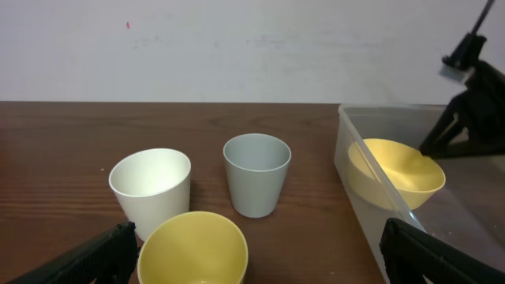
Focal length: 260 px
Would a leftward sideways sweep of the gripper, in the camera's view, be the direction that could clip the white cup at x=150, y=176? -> yes
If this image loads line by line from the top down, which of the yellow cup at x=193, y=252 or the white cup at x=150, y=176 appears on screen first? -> the white cup
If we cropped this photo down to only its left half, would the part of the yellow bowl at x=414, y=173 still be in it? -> no
